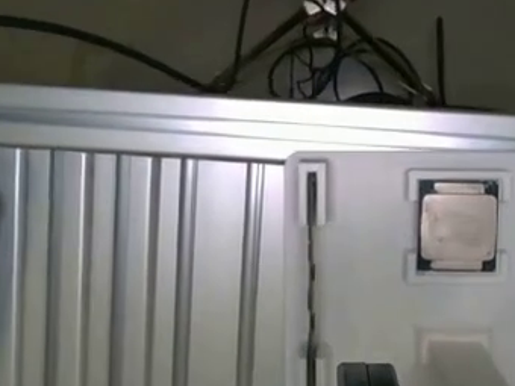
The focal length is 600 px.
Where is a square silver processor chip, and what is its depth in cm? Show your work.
Pixel: (461, 211)
Opposite edges: (458, 182), (458, 270)
Apparent size = 270 - 182 = 88 px
Physical size ~ 5.0 cm
Depth = focal length * physical size / apparent size = 600 * 5.0 / 88 = 34.1 cm
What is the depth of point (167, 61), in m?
1.201
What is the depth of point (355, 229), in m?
0.349
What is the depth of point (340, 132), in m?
0.355
